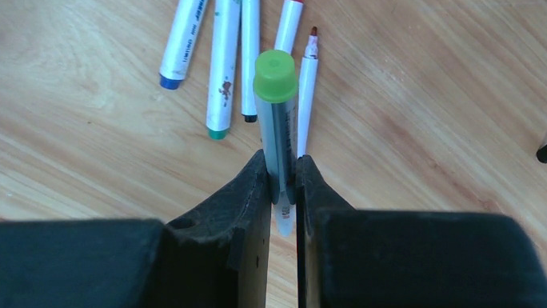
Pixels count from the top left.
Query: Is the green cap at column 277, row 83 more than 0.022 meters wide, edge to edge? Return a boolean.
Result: False
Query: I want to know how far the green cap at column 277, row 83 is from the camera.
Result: 0.086 meters.
